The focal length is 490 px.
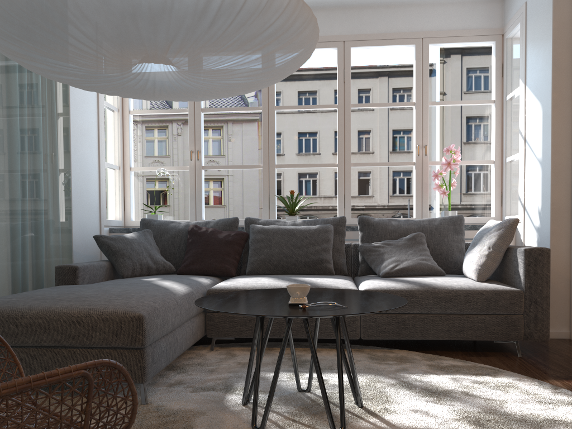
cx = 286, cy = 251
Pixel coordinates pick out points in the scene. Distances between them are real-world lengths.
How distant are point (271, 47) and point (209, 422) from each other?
4.97 feet

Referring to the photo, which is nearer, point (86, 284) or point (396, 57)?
point (86, 284)

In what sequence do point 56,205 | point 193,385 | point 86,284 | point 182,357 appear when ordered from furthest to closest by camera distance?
point 56,205, point 86,284, point 182,357, point 193,385

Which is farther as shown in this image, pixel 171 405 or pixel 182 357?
pixel 182 357

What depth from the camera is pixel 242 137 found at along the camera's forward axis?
60.5 meters

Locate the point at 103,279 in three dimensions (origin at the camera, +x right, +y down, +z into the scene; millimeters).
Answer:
(-1269, 190, 3426)

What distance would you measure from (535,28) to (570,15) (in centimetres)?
30

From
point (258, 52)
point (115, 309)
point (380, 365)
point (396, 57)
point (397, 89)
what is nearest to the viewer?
point (258, 52)

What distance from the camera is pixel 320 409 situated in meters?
2.04

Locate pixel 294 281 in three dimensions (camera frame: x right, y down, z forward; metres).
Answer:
(0.06, 0.19, 3.19)

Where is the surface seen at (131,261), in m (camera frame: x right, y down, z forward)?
(-1.11, 0.07, 3.54)

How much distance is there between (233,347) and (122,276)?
0.96 meters

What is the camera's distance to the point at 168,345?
2.41m

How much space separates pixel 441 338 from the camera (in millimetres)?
2957

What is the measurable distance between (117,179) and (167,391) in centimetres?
2020

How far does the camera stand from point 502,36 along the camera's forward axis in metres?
4.33

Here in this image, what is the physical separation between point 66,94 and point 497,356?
3471 mm

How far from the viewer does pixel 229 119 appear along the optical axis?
60.6 m

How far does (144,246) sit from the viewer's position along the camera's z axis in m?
3.72

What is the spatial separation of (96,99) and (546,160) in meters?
3.54

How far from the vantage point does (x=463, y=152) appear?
51189mm

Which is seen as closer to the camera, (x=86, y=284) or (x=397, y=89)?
(x=86, y=284)

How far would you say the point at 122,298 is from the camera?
2.38 metres
